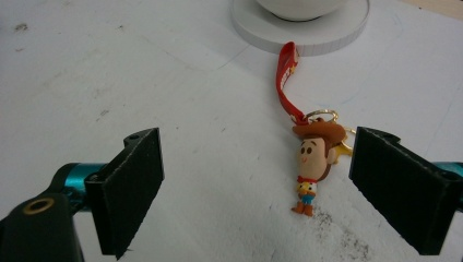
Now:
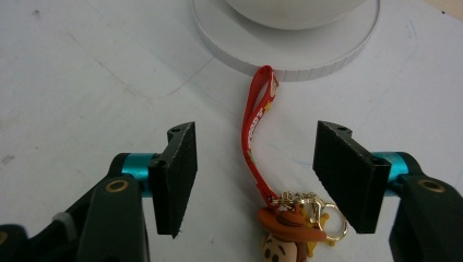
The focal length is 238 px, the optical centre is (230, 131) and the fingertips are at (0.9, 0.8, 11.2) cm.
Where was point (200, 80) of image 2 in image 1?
[241, 58]
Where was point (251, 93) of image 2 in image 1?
[280, 61]
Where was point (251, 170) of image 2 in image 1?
[283, 99]
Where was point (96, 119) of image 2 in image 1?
[166, 86]
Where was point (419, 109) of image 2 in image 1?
[409, 69]
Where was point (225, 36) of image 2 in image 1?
[257, 28]
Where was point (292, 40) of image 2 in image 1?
[306, 27]
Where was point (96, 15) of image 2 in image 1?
[163, 25]
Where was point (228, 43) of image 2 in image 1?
[260, 32]
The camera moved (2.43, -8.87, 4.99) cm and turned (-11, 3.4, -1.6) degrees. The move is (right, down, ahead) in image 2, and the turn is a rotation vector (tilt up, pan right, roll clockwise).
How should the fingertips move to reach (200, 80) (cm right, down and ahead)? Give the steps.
Match in image 1: (241, 58)
Lens distortion: small
Corrected for the turn = (241, 58) rotated by (11, -3.4, 1.6) degrees = (230, 4)
Parallax in y = 4 - 80 = -76 px
Pixels from centre = 4 - 131 = -127 px
Depth = (focal length × move down - pixels from centre × move ahead) / parallax = (238 × (-8.87) - (-127) × 4.99) / (-76) = (-2111.06 - (-633.73)) / (-76) = -1477.33 / (-76) = 19.4 cm
Right of the camera = (x - centre x) × depth / focal length = (200 - 230) × 19.4 / 238 = -2.4 cm
Down from the camera = (y - centre y) × depth / focal length = (80 - 131) × 19.4 / 238 = -4.2 cm
From the fingertips = (right, down, depth) - fingertips = (-2.4, -4.2, 19.4) - (0.9, 0.8, 11.2) = (-3.3, -5.0, 8.2) cm
Would closing now pinch that exact spot? no
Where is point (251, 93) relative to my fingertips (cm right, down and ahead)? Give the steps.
Match in image 1: (280, 61)
Lens distortion: small
Corrected for the turn = (280, 61) rotated by (11, -3.4, 1.6) degrees = (271, 10)
Parallax in y = 10 - 93 = -83 px
Pixels from centre = 10 - 131 = -121 px
Depth = (focal length × move down - pixels from centre × move ahead) / parallax = (238 × (-8.87) - (-121) × 4.99) / (-83) = (-2111.06 - (-603.79)) / (-83) = -1507.27 / (-83) = 18.2 cm
Right of the camera = (x - centre x) × depth / focal length = (251 - 230) × 18.2 / 238 = 1.6 cm
Down from the camera = (y - centre y) × depth / focal length = (93 - 131) × 18.2 / 238 = -2.9 cm
From the fingertips = (right, down, depth) - fingertips = (1.6, -2.9, 18.2) - (0.9, 0.8, 11.2) = (0.7, -3.7, 7.0) cm
Would closing now pinch that exact spot? no
